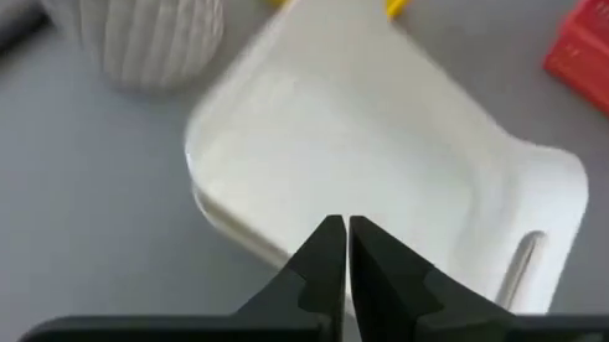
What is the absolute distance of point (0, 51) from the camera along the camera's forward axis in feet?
1.21

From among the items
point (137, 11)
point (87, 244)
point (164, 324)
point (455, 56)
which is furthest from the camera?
point (455, 56)

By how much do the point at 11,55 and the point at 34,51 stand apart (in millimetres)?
20

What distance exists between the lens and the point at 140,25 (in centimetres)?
27.1

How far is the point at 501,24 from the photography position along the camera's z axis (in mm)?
414

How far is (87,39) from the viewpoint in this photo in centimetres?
27.7

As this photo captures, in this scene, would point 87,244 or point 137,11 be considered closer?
point 137,11

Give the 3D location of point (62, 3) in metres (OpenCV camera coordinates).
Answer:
(-0.150, -0.104, 0.247)

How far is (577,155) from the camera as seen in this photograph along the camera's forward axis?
37.0 cm

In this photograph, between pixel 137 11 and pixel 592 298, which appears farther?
pixel 592 298

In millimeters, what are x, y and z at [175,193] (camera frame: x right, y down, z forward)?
(-107, 19, 337)

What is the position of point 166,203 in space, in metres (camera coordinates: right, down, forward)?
(-0.114, 0.027, 0.334)

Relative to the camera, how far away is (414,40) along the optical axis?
40.0 cm

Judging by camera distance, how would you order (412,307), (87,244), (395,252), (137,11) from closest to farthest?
(412,307), (395,252), (137,11), (87,244)

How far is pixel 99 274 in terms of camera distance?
313mm

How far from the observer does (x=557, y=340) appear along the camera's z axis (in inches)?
1.38

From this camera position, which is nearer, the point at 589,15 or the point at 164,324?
the point at 164,324

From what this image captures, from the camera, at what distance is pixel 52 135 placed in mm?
347

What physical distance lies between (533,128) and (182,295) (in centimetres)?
34.7

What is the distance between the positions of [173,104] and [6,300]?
197 mm

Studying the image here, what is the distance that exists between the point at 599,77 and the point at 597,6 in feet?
0.33

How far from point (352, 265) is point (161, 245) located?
26.3 cm

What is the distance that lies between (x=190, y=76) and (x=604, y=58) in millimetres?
358
